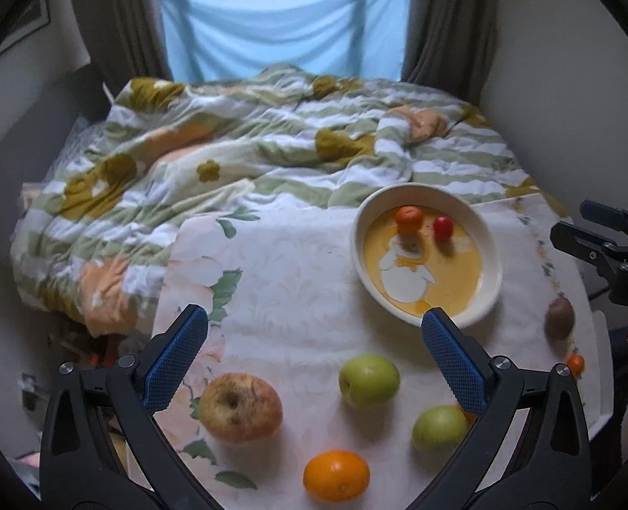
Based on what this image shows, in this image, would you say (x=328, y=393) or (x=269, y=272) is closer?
(x=328, y=393)

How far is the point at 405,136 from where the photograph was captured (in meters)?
0.668

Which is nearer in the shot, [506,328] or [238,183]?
[506,328]

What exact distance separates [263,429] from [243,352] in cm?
9.7

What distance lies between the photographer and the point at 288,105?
2.696 ft

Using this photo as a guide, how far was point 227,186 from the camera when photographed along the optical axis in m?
0.611

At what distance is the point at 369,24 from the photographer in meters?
0.893

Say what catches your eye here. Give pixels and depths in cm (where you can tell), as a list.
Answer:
- reddish apple (241, 408): 16.8 cm
- small mandarin (409, 219): 28.9 cm
- kiwi (559, 323)
- cream bowl (489, 247): 27.6 cm
- red tomato (442, 228): 29.0 cm
- small orange tomato (575, 364)

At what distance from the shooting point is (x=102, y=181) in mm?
601

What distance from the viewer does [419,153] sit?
704mm

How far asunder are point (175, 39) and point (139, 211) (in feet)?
3.524

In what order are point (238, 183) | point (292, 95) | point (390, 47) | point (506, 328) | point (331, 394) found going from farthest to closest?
point (390, 47) > point (292, 95) > point (238, 183) > point (506, 328) > point (331, 394)

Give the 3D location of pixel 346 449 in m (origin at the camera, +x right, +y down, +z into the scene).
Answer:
(0.031, 0.191, 0.192)

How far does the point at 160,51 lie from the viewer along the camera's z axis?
0.781m

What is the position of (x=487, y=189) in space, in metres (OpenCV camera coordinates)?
(0.461, -0.165, 0.545)

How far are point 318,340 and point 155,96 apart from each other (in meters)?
0.963

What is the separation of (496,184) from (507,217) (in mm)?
313

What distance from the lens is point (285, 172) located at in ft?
2.100
